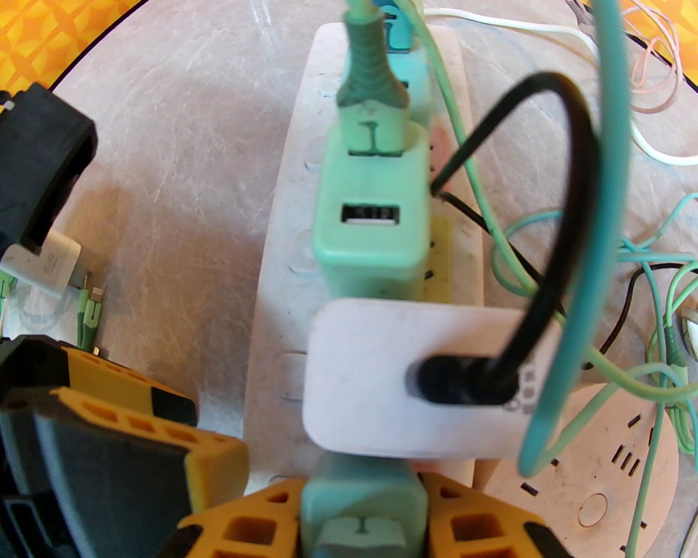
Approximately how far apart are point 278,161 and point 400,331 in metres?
0.134

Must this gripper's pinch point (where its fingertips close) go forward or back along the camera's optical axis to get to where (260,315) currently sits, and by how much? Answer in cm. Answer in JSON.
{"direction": "forward", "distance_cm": 3.6}

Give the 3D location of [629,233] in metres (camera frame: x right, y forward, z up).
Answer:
(0.150, 0.148, 0.034)

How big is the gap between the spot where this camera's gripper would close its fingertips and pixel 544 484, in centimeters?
7.0

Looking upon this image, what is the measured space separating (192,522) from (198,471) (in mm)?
14

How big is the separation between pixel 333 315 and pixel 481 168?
0.130 meters

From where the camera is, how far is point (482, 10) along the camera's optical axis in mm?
200

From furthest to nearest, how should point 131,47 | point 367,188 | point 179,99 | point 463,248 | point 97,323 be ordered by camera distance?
point 131,47
point 179,99
point 97,323
point 463,248
point 367,188

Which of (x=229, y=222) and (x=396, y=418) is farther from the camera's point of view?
(x=229, y=222)

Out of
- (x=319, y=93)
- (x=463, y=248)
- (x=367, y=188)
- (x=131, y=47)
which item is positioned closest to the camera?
(x=367, y=188)

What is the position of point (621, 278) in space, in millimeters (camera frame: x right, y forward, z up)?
(136, 143, 9)

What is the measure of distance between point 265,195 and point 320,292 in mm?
73

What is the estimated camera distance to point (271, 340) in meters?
0.122

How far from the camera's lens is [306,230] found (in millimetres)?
131

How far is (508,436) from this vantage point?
6.5 centimetres

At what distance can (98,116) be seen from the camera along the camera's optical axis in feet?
0.684

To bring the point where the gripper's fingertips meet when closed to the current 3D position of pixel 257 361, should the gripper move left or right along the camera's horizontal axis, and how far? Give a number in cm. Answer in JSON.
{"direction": "left", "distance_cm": 3.3}

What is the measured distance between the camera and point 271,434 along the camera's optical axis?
11.1 centimetres

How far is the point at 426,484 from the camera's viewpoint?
81mm

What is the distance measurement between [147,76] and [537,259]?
0.983ft

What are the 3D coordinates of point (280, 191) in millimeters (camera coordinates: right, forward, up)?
(-27, 137, 41)

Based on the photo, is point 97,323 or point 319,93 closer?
point 319,93

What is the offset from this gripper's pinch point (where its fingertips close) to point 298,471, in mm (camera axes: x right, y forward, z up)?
(-19, 17, -7)

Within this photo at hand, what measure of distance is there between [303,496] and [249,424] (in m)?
0.053

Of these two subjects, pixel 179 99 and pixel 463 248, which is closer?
pixel 463 248

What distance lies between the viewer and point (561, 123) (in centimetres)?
16.7

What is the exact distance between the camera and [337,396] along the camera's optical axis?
71 millimetres
